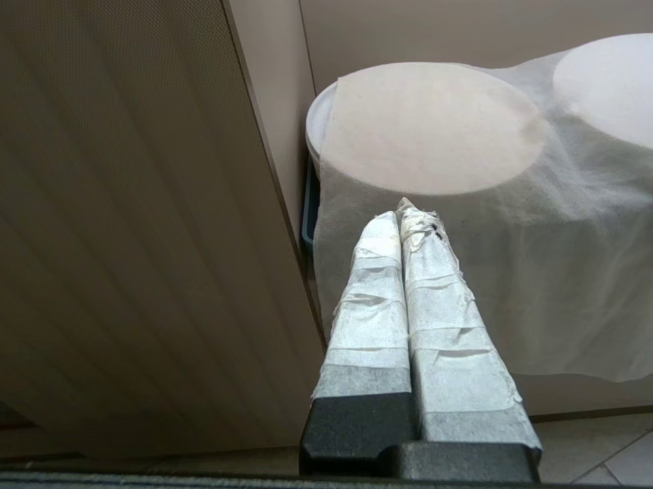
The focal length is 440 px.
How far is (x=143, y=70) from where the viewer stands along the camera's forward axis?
10.51 inches

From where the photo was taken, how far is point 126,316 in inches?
17.48

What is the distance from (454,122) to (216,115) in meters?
0.247

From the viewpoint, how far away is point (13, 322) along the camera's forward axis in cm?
45.4

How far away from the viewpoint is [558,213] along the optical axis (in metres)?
0.368

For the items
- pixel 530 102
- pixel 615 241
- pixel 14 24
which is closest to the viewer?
pixel 14 24

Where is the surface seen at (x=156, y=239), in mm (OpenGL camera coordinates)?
(-136, 4, -367)

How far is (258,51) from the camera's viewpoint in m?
0.301

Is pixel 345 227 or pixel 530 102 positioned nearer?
pixel 345 227

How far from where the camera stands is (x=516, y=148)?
1.310ft

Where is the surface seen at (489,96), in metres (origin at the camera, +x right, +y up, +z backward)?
(0.176, 0.160, -0.460)

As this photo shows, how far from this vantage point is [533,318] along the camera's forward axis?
44.6cm

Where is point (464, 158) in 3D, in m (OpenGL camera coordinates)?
(0.127, 0.078, -0.392)

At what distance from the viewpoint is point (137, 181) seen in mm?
325

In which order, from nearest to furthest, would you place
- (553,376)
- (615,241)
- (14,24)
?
(14,24)
(615,241)
(553,376)

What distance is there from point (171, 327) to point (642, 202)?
1.519 feet

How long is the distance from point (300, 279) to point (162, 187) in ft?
0.458

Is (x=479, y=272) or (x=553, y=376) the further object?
(x=553, y=376)

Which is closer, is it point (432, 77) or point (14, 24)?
point (14, 24)

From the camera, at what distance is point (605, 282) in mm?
410

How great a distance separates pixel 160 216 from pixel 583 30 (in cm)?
58.9

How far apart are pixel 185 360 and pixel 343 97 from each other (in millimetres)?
339

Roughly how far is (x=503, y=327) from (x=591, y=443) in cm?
36.5
